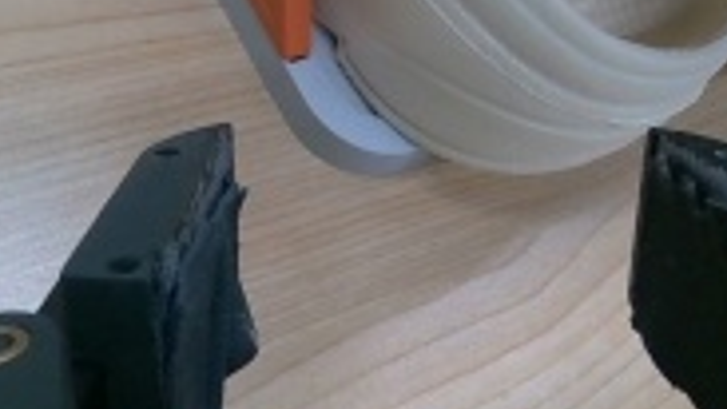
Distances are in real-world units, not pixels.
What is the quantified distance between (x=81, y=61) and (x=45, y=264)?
0.047 metres

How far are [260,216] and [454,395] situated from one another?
5.9cm

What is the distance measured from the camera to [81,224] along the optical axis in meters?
0.177

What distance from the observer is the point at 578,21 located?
0.529 ft

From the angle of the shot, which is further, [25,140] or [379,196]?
[379,196]

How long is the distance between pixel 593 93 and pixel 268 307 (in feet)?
0.265

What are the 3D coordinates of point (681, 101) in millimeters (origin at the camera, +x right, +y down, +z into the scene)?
(67, -22, 183)

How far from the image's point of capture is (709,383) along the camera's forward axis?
0.091 m

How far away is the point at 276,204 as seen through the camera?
0.196 meters

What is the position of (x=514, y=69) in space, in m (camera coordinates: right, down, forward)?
(0.029, -0.026, 0.168)

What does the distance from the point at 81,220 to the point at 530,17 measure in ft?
0.323

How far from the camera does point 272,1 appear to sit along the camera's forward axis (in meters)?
0.191

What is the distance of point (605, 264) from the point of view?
8.90 inches

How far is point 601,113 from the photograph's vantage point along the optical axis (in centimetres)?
17.5

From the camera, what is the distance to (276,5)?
189 millimetres

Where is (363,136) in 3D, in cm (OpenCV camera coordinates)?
(0.0, -1.5, 19.7)

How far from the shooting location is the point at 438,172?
0.216 metres

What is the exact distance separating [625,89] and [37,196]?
120 mm

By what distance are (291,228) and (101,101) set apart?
51 mm
